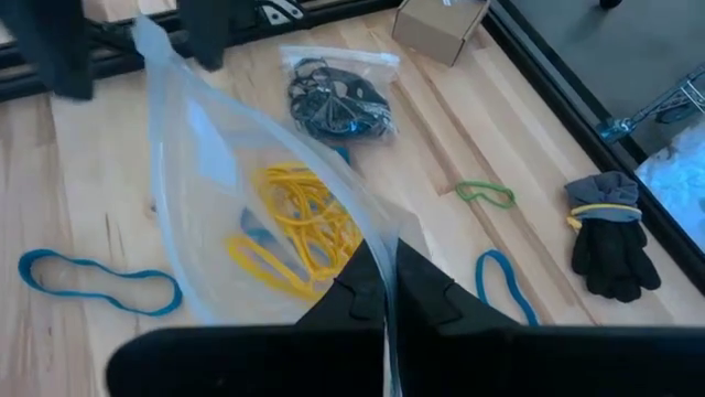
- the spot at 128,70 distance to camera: 472 millimetres
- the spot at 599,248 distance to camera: 396 millimetres
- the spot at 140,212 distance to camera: 395 millimetres
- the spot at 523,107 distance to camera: 516 millimetres
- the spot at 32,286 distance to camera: 347 millimetres
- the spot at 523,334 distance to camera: 37 millimetres
